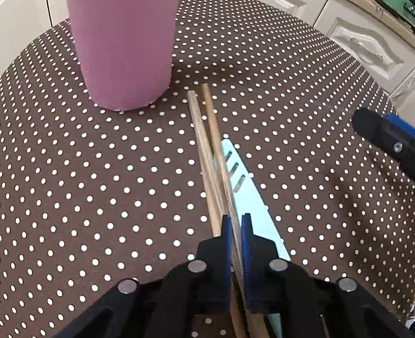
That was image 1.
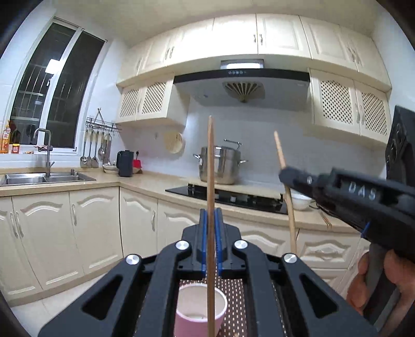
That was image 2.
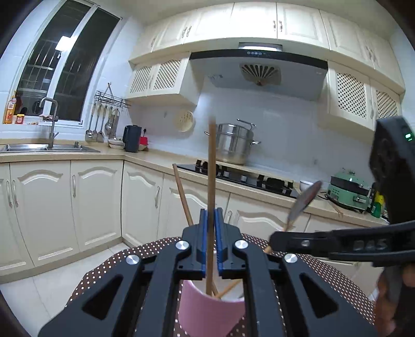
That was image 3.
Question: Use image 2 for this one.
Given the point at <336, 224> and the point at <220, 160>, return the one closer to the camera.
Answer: the point at <336, 224>

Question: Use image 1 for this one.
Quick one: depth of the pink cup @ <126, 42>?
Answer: 11.6 cm

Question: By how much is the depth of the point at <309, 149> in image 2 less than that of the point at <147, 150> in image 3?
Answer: 60.8 cm

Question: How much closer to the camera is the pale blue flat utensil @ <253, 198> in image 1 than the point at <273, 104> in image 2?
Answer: 99.1 cm

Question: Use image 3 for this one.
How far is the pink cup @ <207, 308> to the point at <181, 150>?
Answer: 147.5 cm

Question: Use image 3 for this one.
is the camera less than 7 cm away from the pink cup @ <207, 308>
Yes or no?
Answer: no

